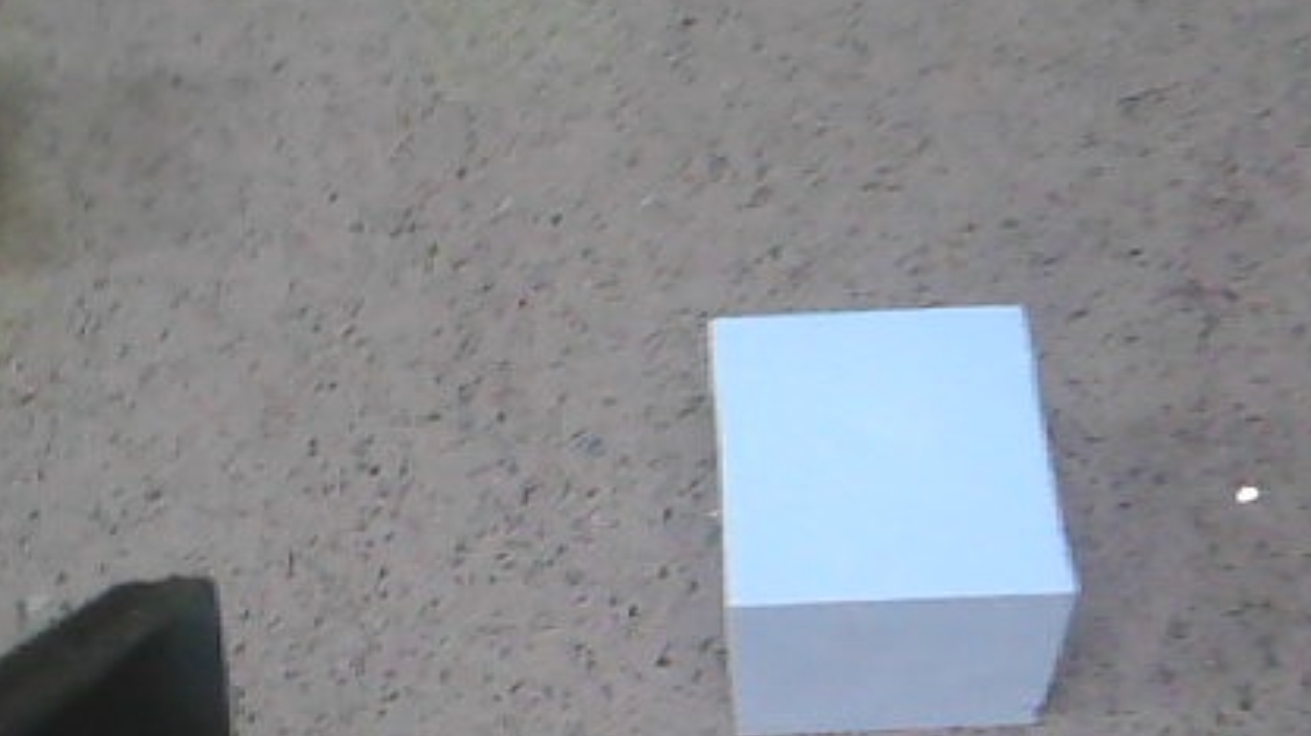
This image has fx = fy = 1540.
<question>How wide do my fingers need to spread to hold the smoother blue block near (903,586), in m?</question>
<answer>Somewhere near 0.057 m.</answer>
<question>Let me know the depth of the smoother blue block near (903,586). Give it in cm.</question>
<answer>The camera is 25.8 cm from the smoother blue block near (903,586).</answer>
